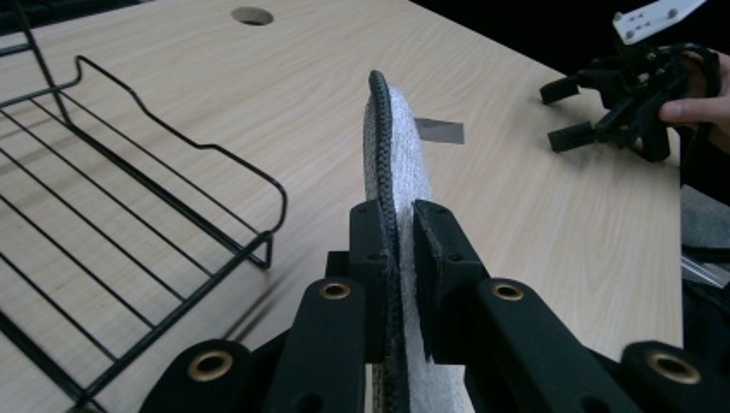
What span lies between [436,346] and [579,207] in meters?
0.33

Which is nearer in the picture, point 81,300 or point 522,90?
point 81,300

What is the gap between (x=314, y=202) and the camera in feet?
0.93

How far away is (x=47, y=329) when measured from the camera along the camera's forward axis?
0.19m

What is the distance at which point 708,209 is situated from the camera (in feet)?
4.94

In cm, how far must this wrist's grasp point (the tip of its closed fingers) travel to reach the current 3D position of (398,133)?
3.9

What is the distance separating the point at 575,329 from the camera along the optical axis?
0.26m

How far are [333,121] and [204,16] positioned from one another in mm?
221

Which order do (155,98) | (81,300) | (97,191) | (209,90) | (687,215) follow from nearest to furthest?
(81,300) < (97,191) < (155,98) < (209,90) < (687,215)

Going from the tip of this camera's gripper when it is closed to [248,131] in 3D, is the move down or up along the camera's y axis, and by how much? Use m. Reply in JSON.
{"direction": "up", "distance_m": 0.071}

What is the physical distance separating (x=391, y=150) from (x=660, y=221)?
37.0 cm

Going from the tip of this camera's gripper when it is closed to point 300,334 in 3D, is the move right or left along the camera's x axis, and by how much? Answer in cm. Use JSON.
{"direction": "left", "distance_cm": 2.0}

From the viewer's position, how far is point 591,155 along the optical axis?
1.350 ft

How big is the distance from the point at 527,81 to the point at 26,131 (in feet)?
1.72

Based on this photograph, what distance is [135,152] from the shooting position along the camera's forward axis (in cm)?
27.6

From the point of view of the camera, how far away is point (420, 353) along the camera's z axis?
0.294 feet

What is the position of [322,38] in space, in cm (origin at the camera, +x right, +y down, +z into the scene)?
(-5.1, -20.3, 45.0)

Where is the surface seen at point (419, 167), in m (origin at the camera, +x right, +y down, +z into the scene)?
(0.020, -0.014, 0.136)

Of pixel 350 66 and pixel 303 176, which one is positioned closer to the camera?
pixel 303 176

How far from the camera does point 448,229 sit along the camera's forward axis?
0.292 feet

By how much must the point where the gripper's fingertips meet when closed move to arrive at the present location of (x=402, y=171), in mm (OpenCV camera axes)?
(2, -19, 8)

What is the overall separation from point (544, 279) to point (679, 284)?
13.1 cm

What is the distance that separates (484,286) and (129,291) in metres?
0.21

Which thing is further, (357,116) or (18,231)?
(357,116)

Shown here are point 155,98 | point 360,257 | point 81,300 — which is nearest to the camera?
point 360,257

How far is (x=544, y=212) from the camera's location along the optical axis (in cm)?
33.3

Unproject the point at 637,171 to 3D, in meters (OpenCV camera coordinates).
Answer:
(0.303, -0.040, 0.412)
